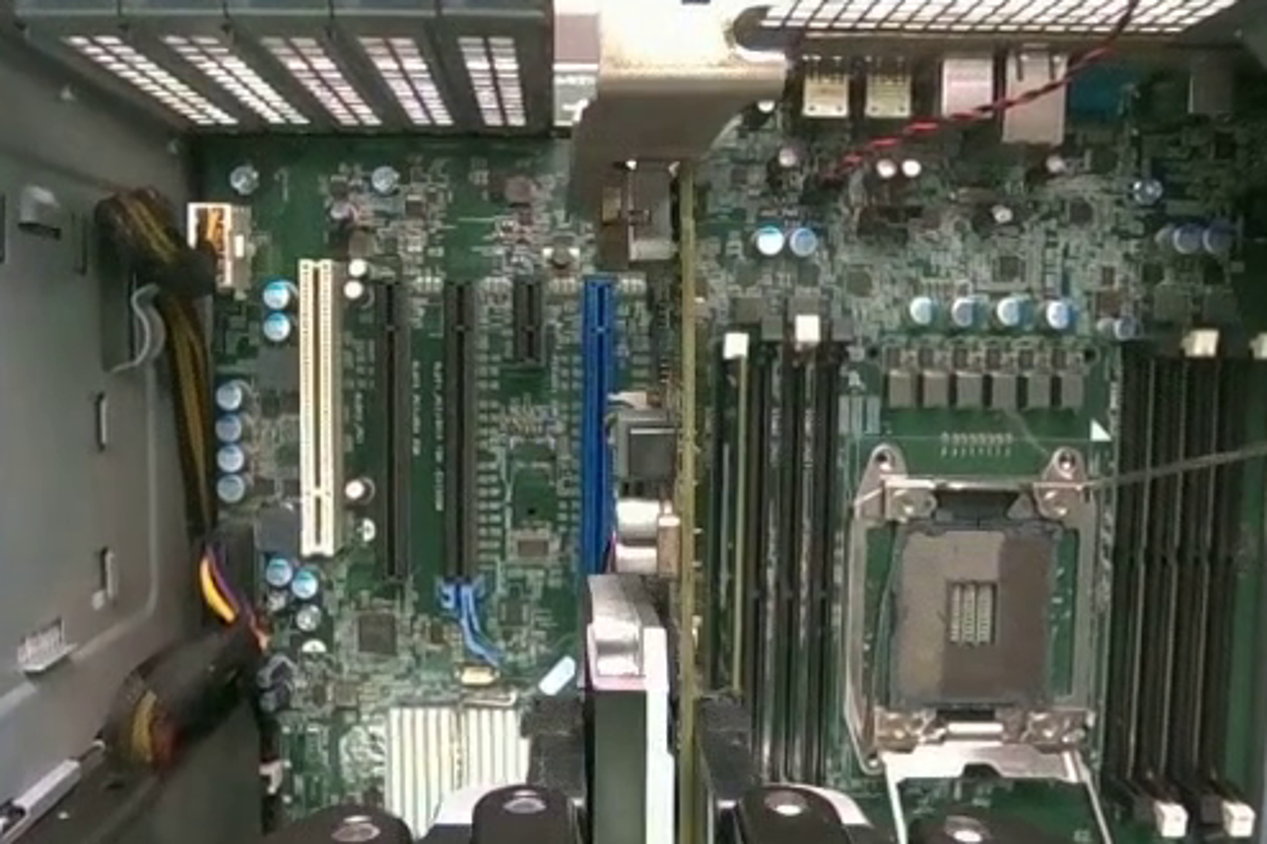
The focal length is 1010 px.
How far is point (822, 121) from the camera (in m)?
0.293
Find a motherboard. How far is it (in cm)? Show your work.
Location: (963, 337)
Opposite edges: (218, 452), (1258, 480)
Apparent span = √((1258 − 218)² + (480 − 452)²) = 1040 px
Actual span ≈ 31.8 cm
Depth = focal length × actual span ÷ apparent span = 1010 × 31.8 ÷ 1040 = 30.9 cm
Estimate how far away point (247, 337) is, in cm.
30.5
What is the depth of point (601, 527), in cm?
30.2
